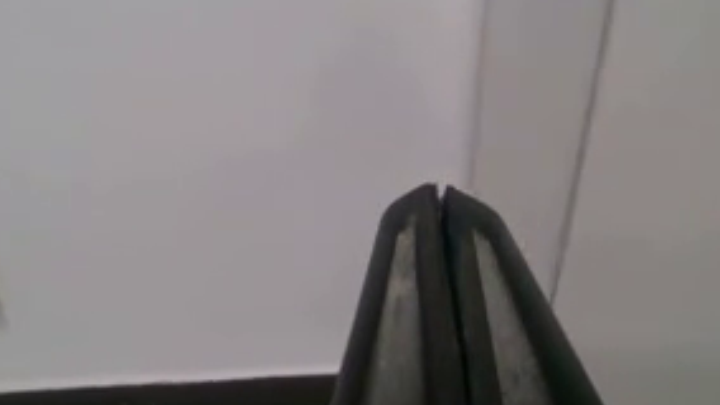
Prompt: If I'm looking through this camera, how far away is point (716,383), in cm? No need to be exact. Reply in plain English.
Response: The picture puts point (716,383) at a depth of 68 centimetres.

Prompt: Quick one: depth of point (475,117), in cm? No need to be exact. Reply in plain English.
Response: Point (475,117) appears at a camera distance of 82 centimetres.

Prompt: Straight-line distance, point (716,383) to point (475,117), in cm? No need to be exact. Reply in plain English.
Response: The estimated distance from point (475,117) to point (716,383) is 33 centimetres.

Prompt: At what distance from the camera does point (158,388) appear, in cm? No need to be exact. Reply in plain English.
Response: From where the picture was taken, point (158,388) is about 105 centimetres away.

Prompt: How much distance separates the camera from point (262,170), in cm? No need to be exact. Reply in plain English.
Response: Along the camera's viewing axis, point (262,170) is 84 centimetres out.

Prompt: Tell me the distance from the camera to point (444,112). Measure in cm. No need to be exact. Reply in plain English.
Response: Along the camera's viewing axis, point (444,112) is 81 centimetres out.

